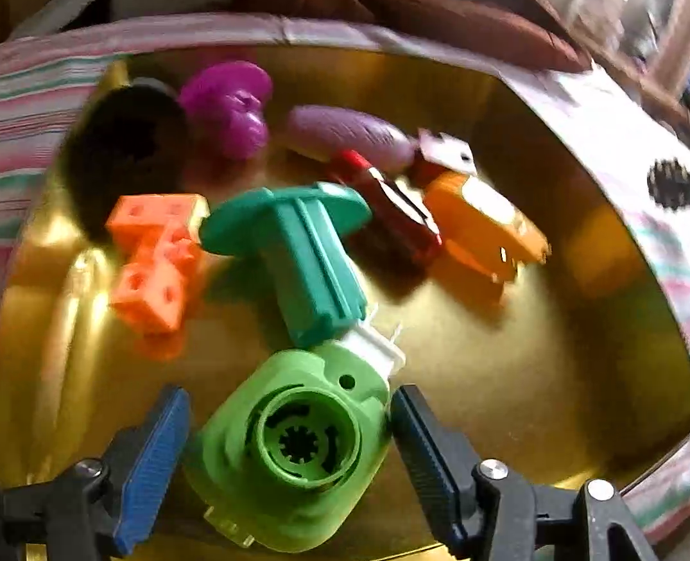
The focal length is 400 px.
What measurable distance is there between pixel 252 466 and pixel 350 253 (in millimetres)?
122

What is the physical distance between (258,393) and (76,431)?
0.268 ft

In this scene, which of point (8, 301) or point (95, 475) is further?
point (8, 301)

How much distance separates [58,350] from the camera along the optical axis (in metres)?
0.125

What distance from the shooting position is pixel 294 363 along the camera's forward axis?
0.372 feet

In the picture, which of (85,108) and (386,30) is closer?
(85,108)

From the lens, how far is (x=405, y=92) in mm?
267

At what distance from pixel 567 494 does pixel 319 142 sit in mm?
196

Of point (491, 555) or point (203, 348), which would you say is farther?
point (203, 348)

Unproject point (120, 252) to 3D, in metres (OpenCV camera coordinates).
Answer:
(-0.106, -0.014, 0.167)

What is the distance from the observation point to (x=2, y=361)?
85 mm

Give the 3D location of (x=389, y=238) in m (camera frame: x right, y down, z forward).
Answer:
(0.022, -0.020, 0.190)

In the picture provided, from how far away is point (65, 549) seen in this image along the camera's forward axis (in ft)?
0.141

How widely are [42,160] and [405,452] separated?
0.271 meters

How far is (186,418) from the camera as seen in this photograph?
105 mm

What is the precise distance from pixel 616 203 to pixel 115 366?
0.412 m

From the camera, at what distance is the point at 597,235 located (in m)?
0.195

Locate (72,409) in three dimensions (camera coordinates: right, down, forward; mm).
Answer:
(-103, 51, 120)

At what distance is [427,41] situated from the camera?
0.424 meters

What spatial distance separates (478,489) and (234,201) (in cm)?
12.7

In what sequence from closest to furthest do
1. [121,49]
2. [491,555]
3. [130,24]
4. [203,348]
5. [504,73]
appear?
[491,555]
[203,348]
[121,49]
[130,24]
[504,73]

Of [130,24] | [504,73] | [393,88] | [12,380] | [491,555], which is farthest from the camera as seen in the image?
[504,73]

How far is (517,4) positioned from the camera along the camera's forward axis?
1.604 ft
